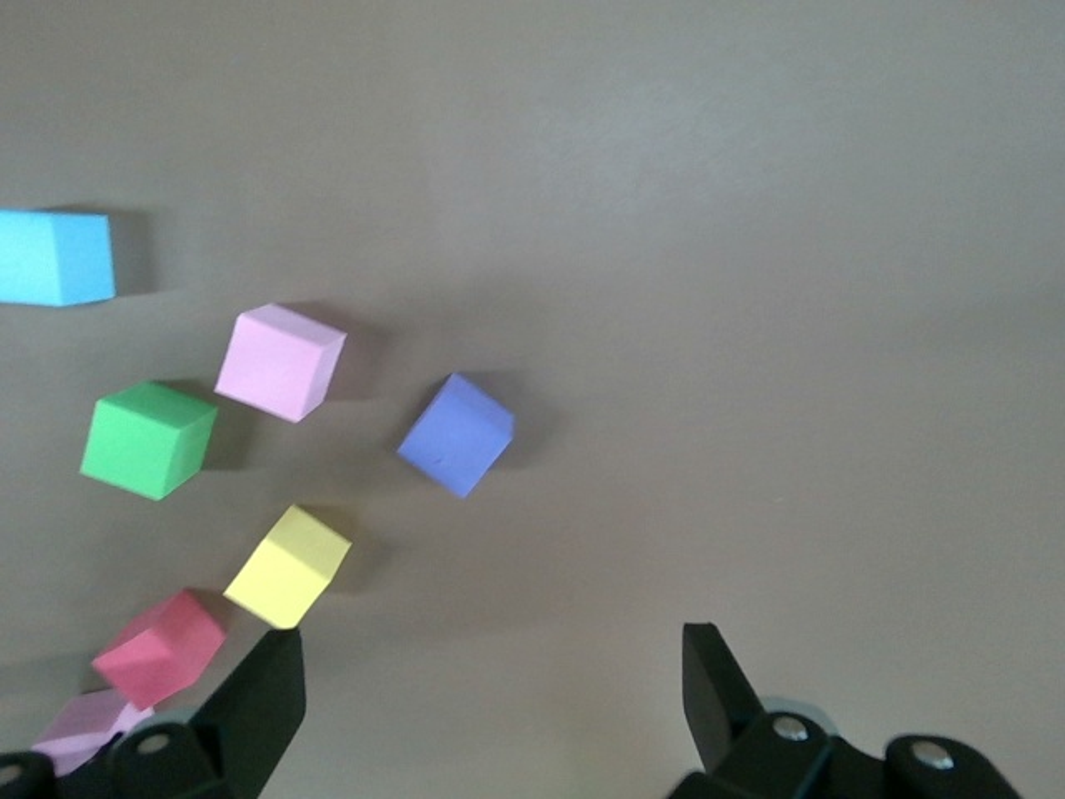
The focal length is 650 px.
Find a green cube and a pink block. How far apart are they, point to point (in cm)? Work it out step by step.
Green cube: at (150, 431), depth ≈ 45.7 cm
Pink block: at (283, 357), depth ≈ 44.7 cm
Offset in the image plane ≈ 11.3 cm
Depth offset = 45.7 - 44.7 = 1.0 cm
Total distance = √(offset in the image plane² + depth offset²) = √(11.3² + 1.0²) = 11.3 cm
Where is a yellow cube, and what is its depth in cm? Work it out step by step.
Pixel: (293, 565)
Edge pixels: (257, 546), (320, 593)
Apparent span = √((320 - 257)² + (593 - 546)²) = 79 px
Actual span ≈ 5.9 cm
Depth = focal length · actual span / apparent span = 650 · 5.9 / 79 = 48.5 cm
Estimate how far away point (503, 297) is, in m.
0.495
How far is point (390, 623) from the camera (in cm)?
57.4
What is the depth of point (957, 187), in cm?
47.5
